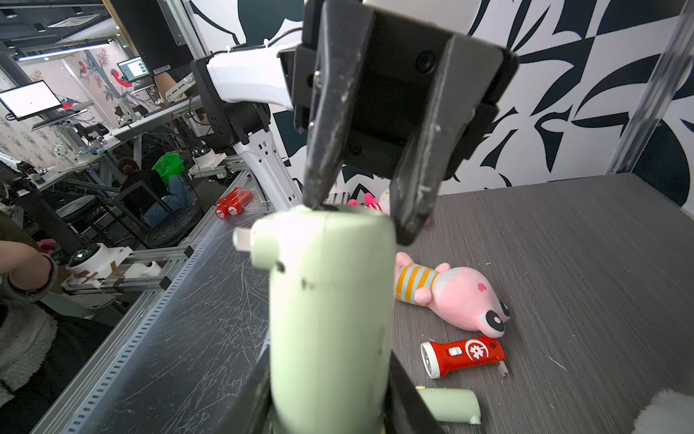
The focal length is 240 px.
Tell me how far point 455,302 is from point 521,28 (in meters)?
0.549

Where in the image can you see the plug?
(242,240)

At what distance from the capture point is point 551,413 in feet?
1.073

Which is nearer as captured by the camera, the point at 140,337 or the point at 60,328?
the point at 140,337

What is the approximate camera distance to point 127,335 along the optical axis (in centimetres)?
62.4

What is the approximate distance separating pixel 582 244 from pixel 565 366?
0.853 ft

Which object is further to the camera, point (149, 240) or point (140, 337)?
point (149, 240)

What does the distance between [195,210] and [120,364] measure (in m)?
0.946

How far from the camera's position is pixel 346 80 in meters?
0.083

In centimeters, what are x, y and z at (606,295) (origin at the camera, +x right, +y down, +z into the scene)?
(46.3, 12.1, 41.1)

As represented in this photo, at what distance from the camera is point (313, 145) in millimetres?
81

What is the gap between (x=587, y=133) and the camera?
599 mm

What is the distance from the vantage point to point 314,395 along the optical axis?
0.065 meters

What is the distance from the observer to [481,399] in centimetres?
35.7

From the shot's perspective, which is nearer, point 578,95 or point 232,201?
point 578,95

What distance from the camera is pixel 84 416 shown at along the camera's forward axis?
497mm

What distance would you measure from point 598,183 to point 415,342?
60.3cm

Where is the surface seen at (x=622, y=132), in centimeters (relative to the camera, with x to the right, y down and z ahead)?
(69.3, -19.4, 58.3)
